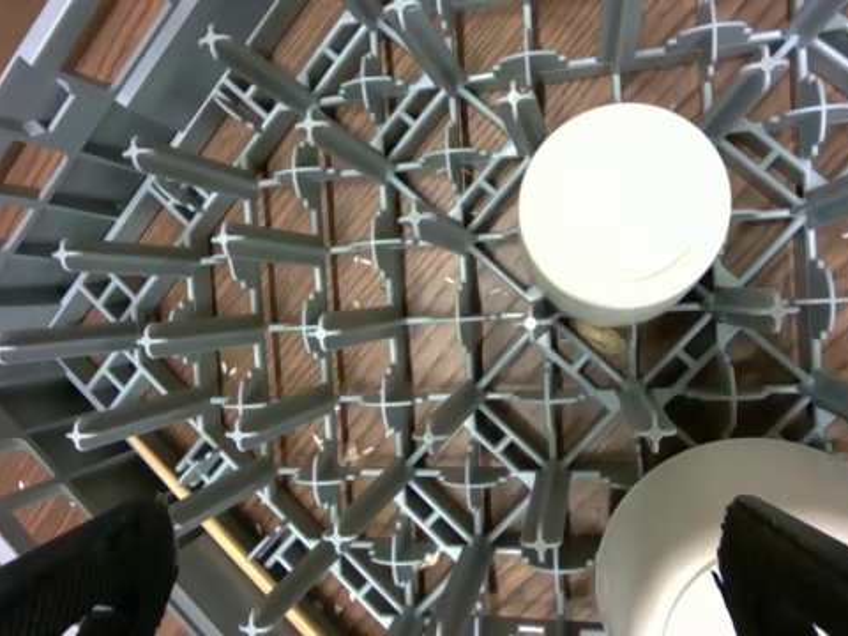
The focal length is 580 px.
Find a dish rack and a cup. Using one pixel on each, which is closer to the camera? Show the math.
Dish rack: pixel (151, 265), depth: about 27.0 cm
Cup: pixel (624, 211), depth: about 15.8 cm
Depths: 15.8 < 27.0
Closer to the camera: cup
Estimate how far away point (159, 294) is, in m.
0.318
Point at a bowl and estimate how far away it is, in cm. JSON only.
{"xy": [843, 500], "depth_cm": 17.4}
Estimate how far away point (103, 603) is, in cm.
7.7
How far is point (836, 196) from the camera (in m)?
0.199
